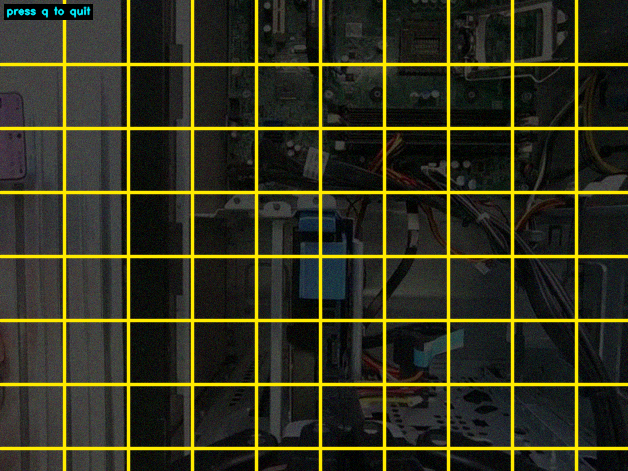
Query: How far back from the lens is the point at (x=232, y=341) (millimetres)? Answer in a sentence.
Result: From the viewpoint of this photo, the point at (x=232, y=341) is 337 millimeters away.
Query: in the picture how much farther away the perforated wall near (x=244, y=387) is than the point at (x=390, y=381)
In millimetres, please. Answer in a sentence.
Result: The depth of the perforated wall near (x=244, y=387) minus the depth of the point at (x=390, y=381) comes out to 68 millimeters.
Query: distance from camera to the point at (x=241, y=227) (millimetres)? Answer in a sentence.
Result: The estimated depth of the point at (x=241, y=227) from the camera is 334 millimeters.
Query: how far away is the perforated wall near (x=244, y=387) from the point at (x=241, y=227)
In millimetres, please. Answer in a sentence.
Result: distance from the point at (x=241, y=227) to the perforated wall near (x=244, y=387) is roughly 134 millimeters
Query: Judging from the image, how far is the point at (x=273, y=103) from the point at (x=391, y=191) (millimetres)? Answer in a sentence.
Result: A straight line from the point at (x=273, y=103) to the point at (x=391, y=191) would be 131 millimeters long.
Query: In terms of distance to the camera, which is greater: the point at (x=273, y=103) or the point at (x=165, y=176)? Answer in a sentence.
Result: For the point at (x=273, y=103) versus the point at (x=165, y=176), the deeper object is the point at (x=273, y=103).
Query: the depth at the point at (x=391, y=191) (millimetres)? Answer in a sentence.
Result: From where the picture was taken, the point at (x=391, y=191) is about 251 millimeters away.
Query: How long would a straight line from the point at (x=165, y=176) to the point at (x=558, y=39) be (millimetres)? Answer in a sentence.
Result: The estimated distance from the point at (x=558, y=39) to the point at (x=165, y=176) is 291 millimeters.
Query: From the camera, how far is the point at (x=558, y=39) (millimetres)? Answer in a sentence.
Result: The point at (x=558, y=39) lies at roughly 279 millimeters from the camera.
